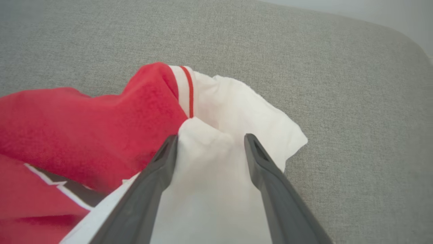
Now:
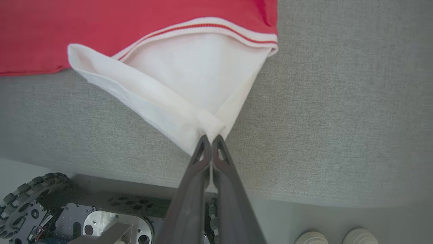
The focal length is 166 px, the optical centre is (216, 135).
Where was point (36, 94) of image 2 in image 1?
out of view
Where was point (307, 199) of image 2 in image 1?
out of view
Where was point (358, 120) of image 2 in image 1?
out of view
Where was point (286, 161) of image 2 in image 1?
out of view
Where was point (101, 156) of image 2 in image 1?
out of view
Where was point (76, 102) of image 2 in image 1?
out of view
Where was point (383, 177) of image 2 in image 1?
out of view
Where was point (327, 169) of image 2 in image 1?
out of view
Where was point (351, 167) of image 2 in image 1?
out of view
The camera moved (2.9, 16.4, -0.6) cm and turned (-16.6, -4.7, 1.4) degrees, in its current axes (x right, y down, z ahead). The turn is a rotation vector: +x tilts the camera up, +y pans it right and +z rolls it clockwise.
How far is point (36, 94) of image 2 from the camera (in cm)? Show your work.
Match in image 1: out of view, so can't triangulate
Estimated depth ≈ 17.9 cm
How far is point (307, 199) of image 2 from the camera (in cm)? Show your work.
Match in image 1: out of view, so can't triangulate
Estimated depth ≈ 18.0 cm
